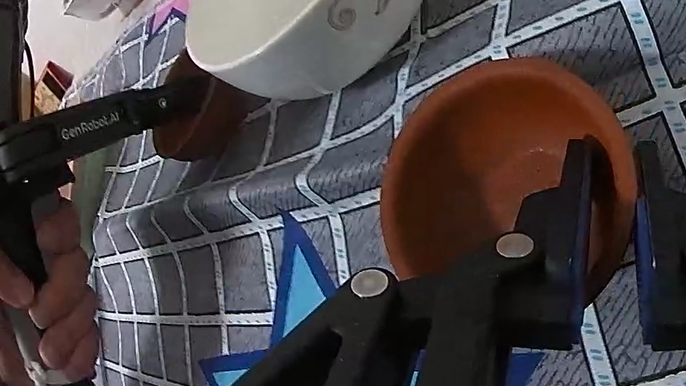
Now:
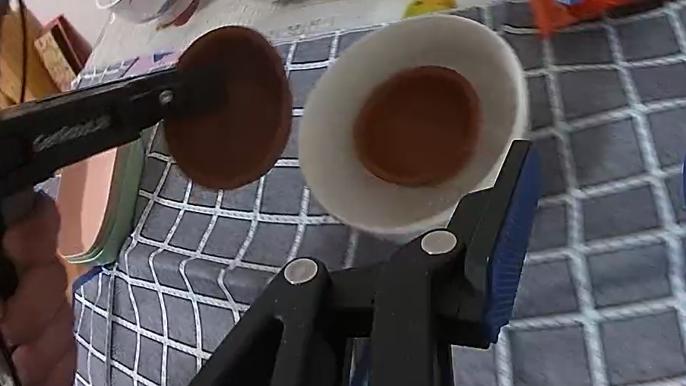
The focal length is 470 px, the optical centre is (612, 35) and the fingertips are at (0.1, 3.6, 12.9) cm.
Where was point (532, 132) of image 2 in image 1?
out of view
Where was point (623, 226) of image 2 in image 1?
[560, 2]
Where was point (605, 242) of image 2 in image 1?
[535, 25]
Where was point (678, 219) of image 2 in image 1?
out of view
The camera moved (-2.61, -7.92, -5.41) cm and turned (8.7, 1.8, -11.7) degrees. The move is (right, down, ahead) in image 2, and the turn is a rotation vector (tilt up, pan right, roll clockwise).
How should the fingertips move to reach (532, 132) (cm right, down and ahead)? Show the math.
Match in image 1: out of view, so can't triangulate
Depth: about 25.3 cm
Right of the camera: about -4.4 cm
Down from the camera: about 5.4 cm
Offset = (right, down, depth) - fingertips = (-4.4, 5.4, 25.3) - (0.1, 3.6, 12.9) = (-4.5, 1.8, 12.4) cm
Between the fingers? no
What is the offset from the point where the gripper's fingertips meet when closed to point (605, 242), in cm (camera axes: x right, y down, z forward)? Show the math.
Match in image 1: (535, 25)
Lens distortion: too large to triangulate
Depth: about 19.6 cm
Right of the camera: about -0.3 cm
Down from the camera: about 9.2 cm
Offset = (right, down, depth) - fingertips = (-0.3, 9.2, 19.6) - (0.1, 3.6, 12.9) = (-0.4, 5.6, 6.7) cm
Between the fingers? no
